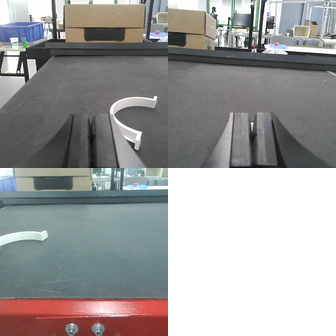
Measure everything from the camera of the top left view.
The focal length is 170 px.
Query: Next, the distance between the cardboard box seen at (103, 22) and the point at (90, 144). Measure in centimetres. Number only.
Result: 97.8
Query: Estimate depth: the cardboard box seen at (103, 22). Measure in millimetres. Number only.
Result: 979
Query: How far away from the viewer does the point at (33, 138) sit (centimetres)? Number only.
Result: 35.6
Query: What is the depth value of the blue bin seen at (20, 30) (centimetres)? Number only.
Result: 155.1
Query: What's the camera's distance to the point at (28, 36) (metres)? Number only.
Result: 1.571
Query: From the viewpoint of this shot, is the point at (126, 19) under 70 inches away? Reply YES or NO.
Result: YES
